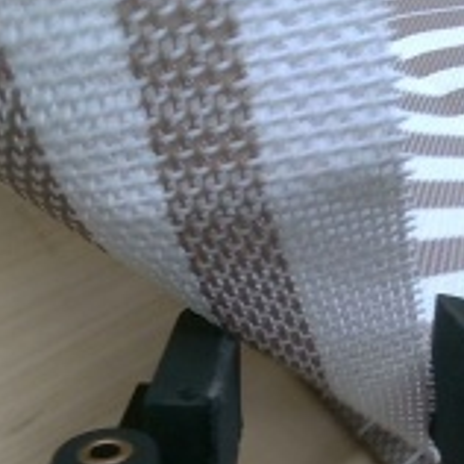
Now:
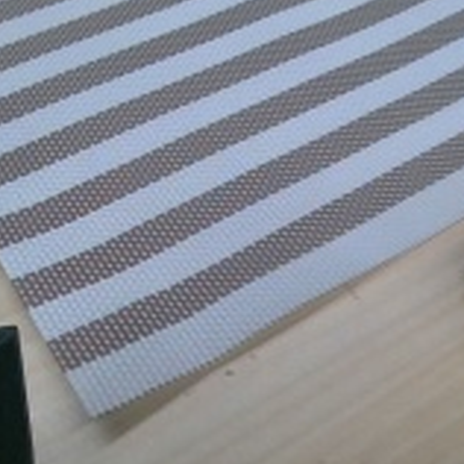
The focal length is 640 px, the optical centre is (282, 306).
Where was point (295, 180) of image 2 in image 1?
hidden
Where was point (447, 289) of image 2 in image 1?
hidden
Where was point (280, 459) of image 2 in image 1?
out of view
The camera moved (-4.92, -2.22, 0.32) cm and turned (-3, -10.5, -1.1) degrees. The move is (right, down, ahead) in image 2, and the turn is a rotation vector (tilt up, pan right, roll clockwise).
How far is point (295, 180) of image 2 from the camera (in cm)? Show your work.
In image 1: hidden, so can't triangulate
Depth: about 19.5 cm
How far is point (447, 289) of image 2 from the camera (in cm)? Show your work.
In image 1: hidden, so can't triangulate
Depth: about 18.0 cm
